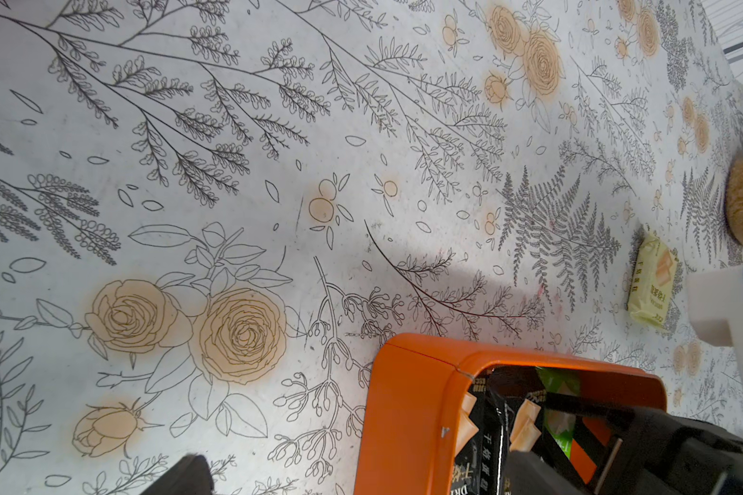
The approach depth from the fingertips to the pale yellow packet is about 201 millimetres.
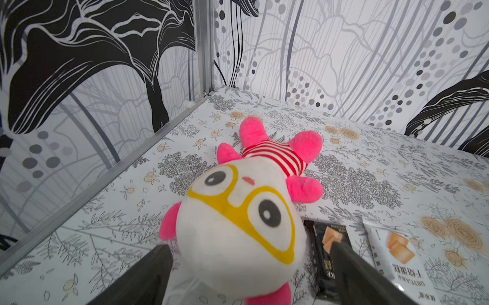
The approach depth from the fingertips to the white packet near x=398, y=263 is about 57 millimetres.
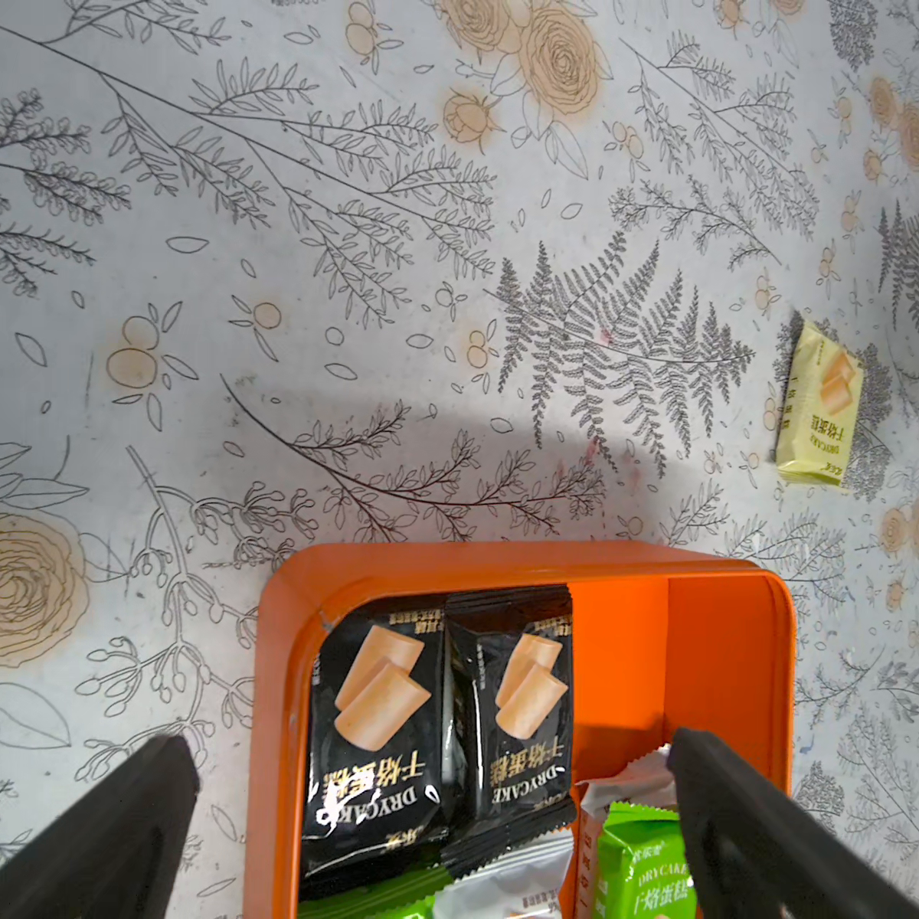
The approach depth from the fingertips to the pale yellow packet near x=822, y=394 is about 195 millimetres.
